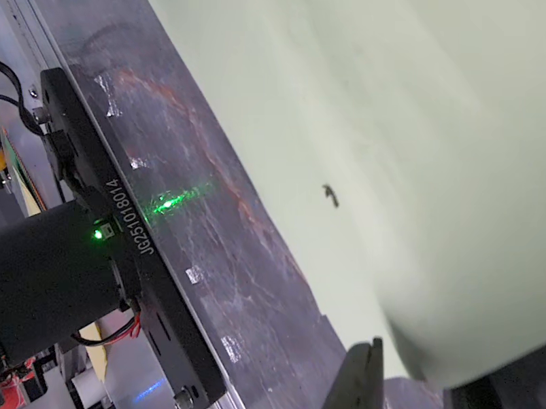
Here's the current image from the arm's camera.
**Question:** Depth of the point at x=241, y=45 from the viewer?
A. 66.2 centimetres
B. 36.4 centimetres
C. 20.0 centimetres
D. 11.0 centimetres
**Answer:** D. 11.0 centimetres

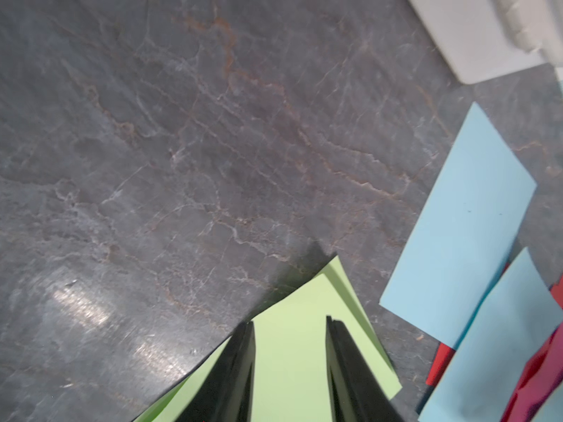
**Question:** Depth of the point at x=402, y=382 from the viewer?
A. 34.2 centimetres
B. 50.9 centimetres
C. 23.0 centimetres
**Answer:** C. 23.0 centimetres

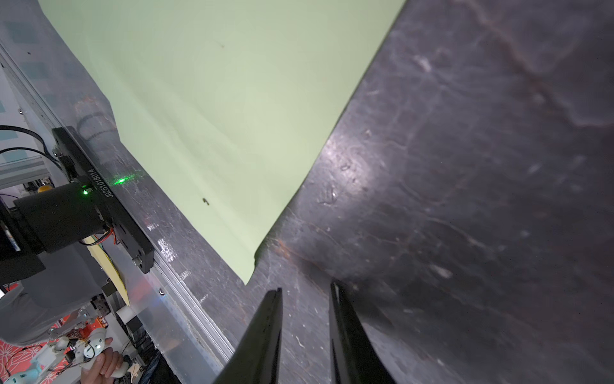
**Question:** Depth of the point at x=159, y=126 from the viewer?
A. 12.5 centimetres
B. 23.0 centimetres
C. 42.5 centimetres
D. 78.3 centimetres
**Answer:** A. 12.5 centimetres

